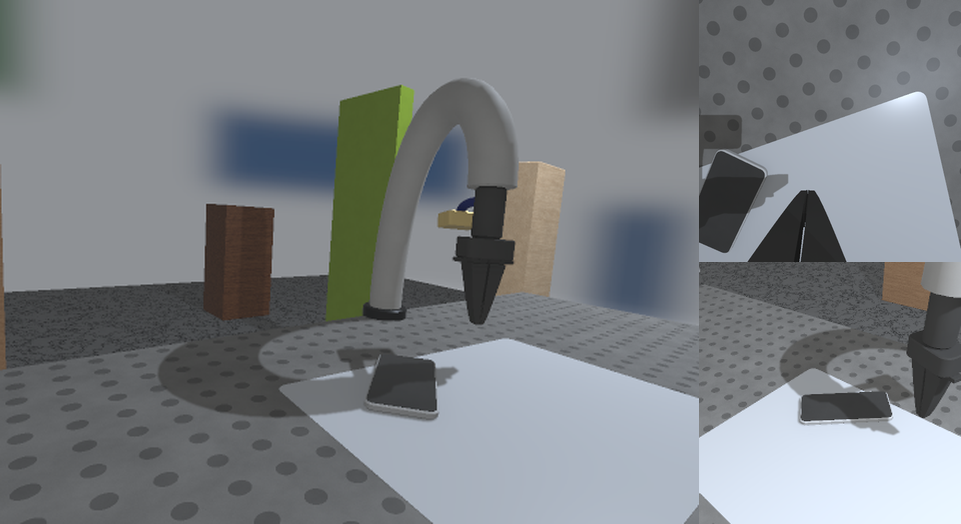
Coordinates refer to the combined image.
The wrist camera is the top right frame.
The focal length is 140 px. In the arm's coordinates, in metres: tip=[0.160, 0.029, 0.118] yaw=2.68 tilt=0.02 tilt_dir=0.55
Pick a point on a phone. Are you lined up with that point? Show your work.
Phone: at (725, 200)
Going straight down, the gripper lands at: (811, 170)
Error right in the picture ≈ -0.125 m
Error up in the picture ≈ -0.044 m
Picture right, in the arm's axes = (cos(yaw), sin(yaw)) = (cos(2.68), sin(2.68)) = (-0.895, 0.445)
Picture up, in the arm's axes = (-sin(yaw), cos(yaw)) = (-0.445, -0.895)
Move = error right × picture right + error up × picture up = -0.125 × (-0.895, 0.445) + (-0.044) × (-0.445, -0.895) = (0.131, -0.016) m
Target = tip + move = (0.160, 0.029) + (0.131, -0.016) = (0.291, 0.013) m
Length of the move = √(0.131² + (-0.016)²) = 0.132 m
Lined up (within 0.02 m)? 0.132 ≥ 0.02, so no
